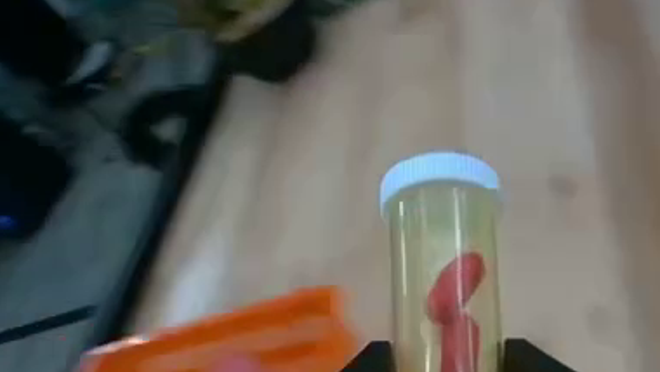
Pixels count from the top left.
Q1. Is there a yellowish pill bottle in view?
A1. yes

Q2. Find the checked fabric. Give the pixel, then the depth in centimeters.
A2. I can't see the checked fabric here.

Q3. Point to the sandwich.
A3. I can't find the sandwich in this picture.

